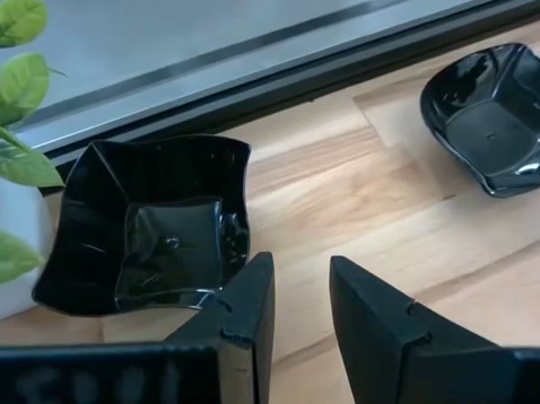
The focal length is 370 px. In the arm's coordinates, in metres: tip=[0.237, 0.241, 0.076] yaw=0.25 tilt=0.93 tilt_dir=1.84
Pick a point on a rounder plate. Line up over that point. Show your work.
Rounder plate: pixel (510, 104)
Going straight down, the gripper lands at: (298, 331)
Offset right in the image ≈ 0.117 m
Offset up in the image ≈ 0.110 m
Image right, in the arm's axes = (cos(yaw), sin(yaw)) = (cos(0.25), sin(0.25)) = (0.969, 0.247)
Image up, in the arm's axes = (-sin(yaw), cos(yaw)) = (-0.247, 0.969)
Move = offset right × image right + offset up × image up = 0.117 × (0.969, 0.247) + 0.110 × (-0.247, 0.969) = (0.086, 0.135) m
Goal = tip + move = (0.237, 0.241) + (0.086, 0.135) = (0.323, 0.376) m
Distance to move = √(0.086² + 0.135²) = 0.160 m
Lined up before the move (within 0.02 m)? 0.160 ≥ 0.02, so no
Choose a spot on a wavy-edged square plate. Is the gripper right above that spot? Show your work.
Wavy-edged square plate: pixel (151, 226)
Going straight down, the gripper lands at: (298, 331)
Offset right in the image ≈ -0.079 m
Offset up in the image ≈ 0.056 m
Image right, in the arm's axes = (cos(yaw), sin(yaw)) = (cos(0.25), sin(0.25)) = (0.969, 0.247)
Image up, in the arm's axes = (-sin(yaw), cos(yaw)) = (-0.247, 0.969)
Move = offset right × image right + offset up × image up = -0.079 × (0.969, 0.247) + 0.056 × (-0.247, 0.969) = (-0.090, 0.035) m
Goal = tip + move = (0.237, 0.241) + (-0.090, 0.035) = (0.147, 0.276) m
Distance to move = √((-0.090)² + 0.035²) = 0.097 m
Lined up (within 0.02 m)? 0.097 ≥ 0.02, so no
